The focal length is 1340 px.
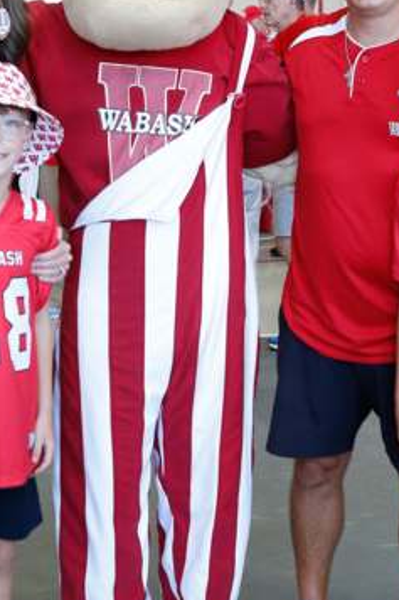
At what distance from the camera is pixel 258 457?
14.5 ft

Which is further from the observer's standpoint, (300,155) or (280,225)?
(280,225)

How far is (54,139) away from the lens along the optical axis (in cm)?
248

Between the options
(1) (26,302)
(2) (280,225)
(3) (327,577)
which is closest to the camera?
(1) (26,302)

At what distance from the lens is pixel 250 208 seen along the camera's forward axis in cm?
392

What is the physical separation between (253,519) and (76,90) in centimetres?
172

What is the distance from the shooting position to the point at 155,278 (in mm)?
2505

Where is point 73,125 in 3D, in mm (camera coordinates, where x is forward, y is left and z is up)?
(2522, 238, 328)

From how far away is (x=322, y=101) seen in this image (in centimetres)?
263

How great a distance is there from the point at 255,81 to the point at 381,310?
51 cm

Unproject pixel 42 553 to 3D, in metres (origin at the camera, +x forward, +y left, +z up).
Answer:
(3.59, 0.42, -0.68)

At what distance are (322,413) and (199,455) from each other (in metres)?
0.31

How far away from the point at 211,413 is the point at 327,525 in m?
0.48

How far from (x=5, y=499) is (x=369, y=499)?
1.78m

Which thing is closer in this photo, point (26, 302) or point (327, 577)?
point (26, 302)

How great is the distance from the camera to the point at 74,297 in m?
2.56

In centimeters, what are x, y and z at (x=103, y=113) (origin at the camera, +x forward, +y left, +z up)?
(250, 18, 35)

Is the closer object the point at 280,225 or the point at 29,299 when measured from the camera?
the point at 29,299

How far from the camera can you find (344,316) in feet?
8.84

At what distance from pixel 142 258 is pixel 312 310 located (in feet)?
1.39

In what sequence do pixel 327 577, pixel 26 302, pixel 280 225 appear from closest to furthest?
1. pixel 26 302
2. pixel 327 577
3. pixel 280 225

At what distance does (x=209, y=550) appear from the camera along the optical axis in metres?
2.62

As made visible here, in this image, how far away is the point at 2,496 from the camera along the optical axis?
2.42m
